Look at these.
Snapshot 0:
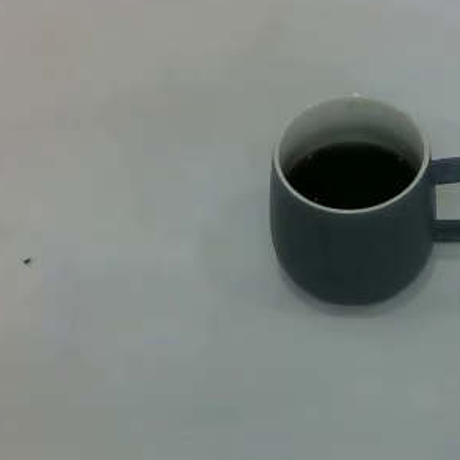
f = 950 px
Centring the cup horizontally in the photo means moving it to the left.
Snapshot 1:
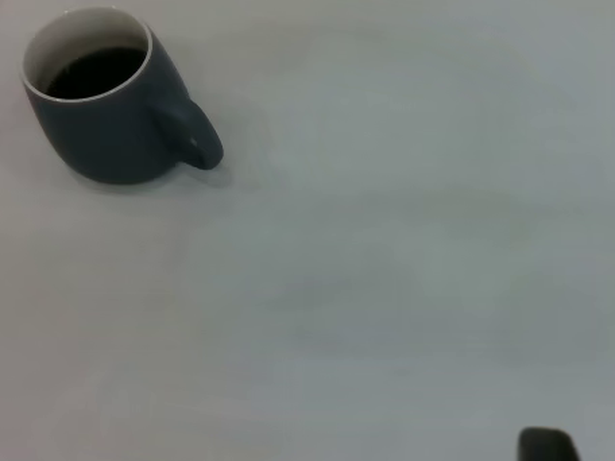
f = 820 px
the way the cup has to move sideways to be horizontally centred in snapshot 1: right.
